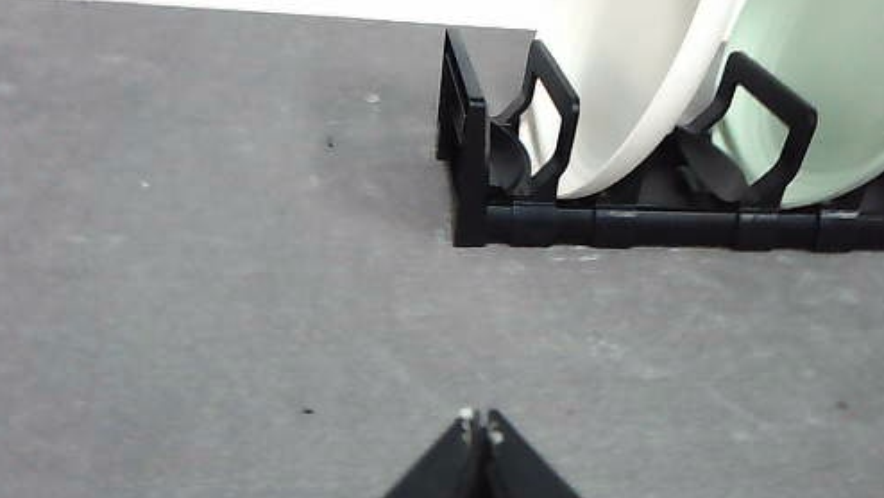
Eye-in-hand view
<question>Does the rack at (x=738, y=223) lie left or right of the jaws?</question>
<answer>Should be right.</answer>
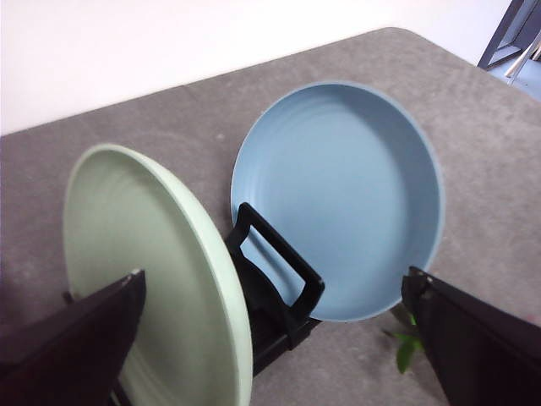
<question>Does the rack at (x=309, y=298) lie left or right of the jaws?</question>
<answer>Should be right.</answer>
